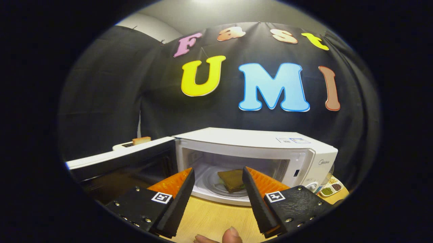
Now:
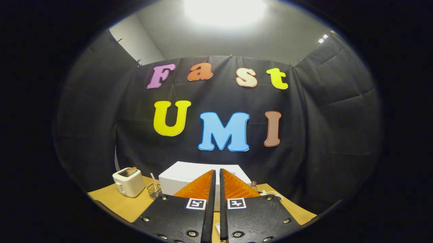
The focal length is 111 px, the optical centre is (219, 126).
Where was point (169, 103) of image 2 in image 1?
[199, 62]
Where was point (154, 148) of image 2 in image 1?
[181, 115]
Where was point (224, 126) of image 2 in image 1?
[273, 77]
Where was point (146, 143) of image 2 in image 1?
[171, 110]
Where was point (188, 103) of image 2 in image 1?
[223, 57]
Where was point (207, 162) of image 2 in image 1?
[252, 129]
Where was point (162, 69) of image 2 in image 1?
[188, 38]
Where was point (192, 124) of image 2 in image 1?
[228, 80]
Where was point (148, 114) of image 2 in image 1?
[175, 78]
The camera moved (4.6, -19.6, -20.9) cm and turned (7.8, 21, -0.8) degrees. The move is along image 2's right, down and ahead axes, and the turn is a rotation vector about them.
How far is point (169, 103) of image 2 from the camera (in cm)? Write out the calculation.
Match in image 1: (199, 62)
Lens distortion: too large to triangulate
Depth by eye ≈ 78.8 cm
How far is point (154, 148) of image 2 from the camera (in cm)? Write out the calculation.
Match in image 1: (181, 115)
Lens distortion: too large to triangulate
Depth by eye ≈ 73.8 cm
